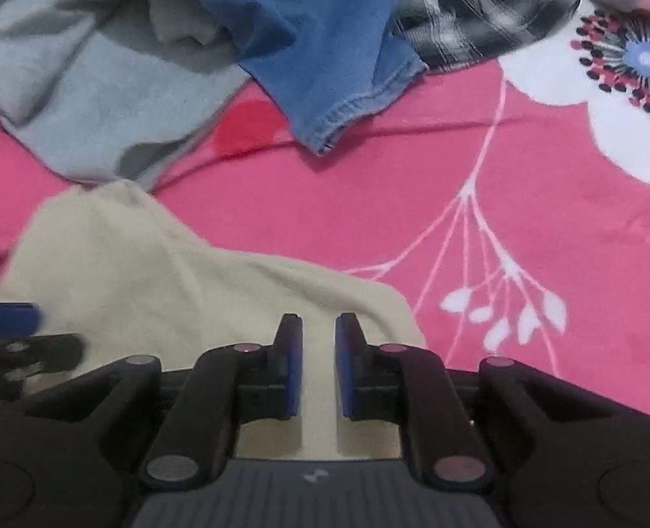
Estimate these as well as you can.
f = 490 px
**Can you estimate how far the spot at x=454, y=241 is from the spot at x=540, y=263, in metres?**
roughly 0.043 meters

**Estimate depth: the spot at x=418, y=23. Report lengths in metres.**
roughly 0.287 meters

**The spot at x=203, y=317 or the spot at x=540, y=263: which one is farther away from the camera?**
the spot at x=540, y=263

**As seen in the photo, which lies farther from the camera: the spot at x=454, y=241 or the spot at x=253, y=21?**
the spot at x=253, y=21

